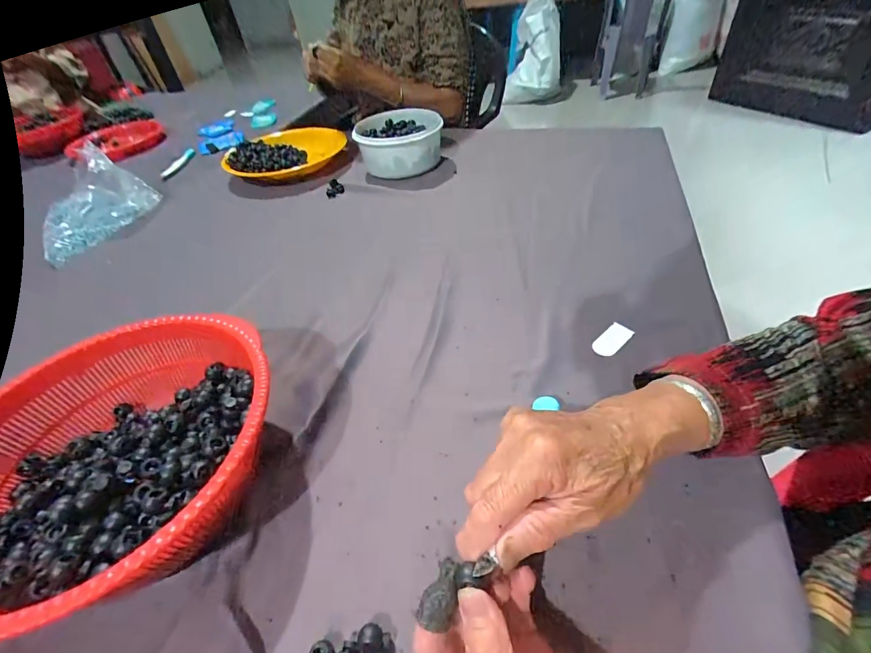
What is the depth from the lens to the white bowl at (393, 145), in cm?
75.2
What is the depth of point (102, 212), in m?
0.65
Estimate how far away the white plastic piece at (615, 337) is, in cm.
41.1
